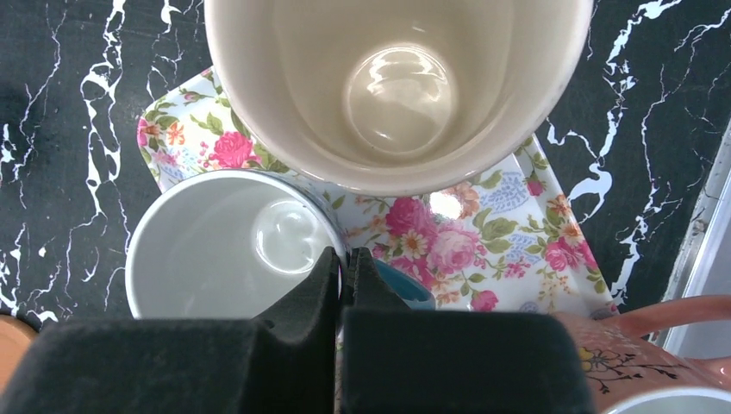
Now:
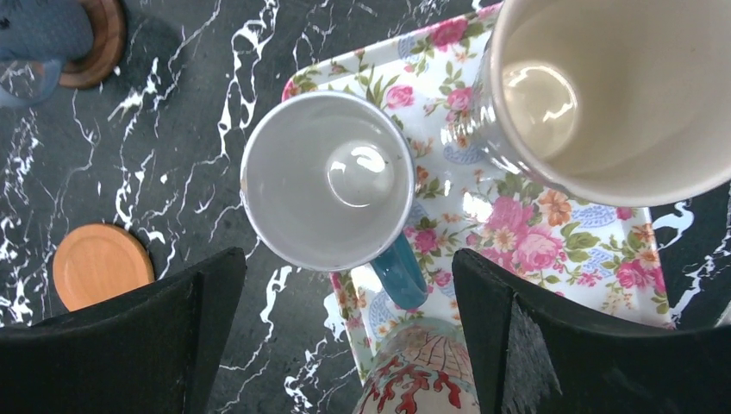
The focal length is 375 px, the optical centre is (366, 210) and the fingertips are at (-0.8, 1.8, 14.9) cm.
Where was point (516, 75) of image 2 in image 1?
[371, 66]
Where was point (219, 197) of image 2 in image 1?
[105, 261]
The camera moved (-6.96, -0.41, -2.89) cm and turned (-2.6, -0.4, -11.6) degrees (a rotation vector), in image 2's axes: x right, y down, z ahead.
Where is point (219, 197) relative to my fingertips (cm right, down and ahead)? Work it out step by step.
Same point in image 1: (105, 261)
Lens distortion: small
Without the rotation = (105, 261) rotated by (2.6, 0.4, 11.6) degrees = (106, 191)
Shift in x = 106 − 219 = -113 px
Pixels from centre = 106 − 366 = -260 px
Depth = (focal length × move right − pixels from centre × move ahead) / shift = (375 × (-6.96) − (-260) × (-2.89)) / (-113) = (-2610 − 751.4) / (-113) = -3361.4 / (-113) = 29.7 cm
Right of the camera = (x − centre x) × depth / focal length = (219 − 366) × 29.7 / 375 = -11.6 cm
Down from the camera = (y − centre y) × depth / focal length = (197 − 210) × 29.7 / 375 = -1.0 cm
From the fingertips = (right, down, depth) − fingertips = (-11.6, -1.0, 29.7) − (-0.8, 1.8, 14.9) = (-10.8, -2.8, 14.8) cm
Is that point where the fingertips would close? no
